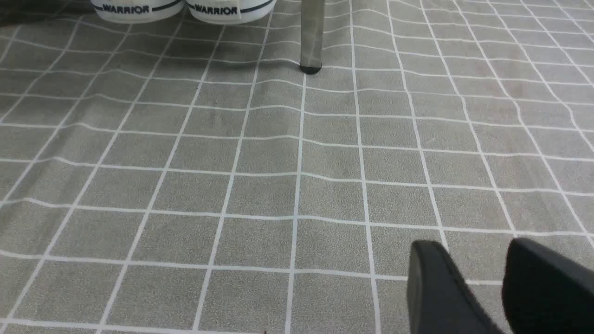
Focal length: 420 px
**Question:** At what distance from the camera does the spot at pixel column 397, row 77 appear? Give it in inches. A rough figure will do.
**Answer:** 16 inches.

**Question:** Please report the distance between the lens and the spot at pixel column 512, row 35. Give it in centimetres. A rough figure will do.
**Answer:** 49 centimetres.

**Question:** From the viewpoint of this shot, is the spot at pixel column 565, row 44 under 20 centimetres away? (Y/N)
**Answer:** N.

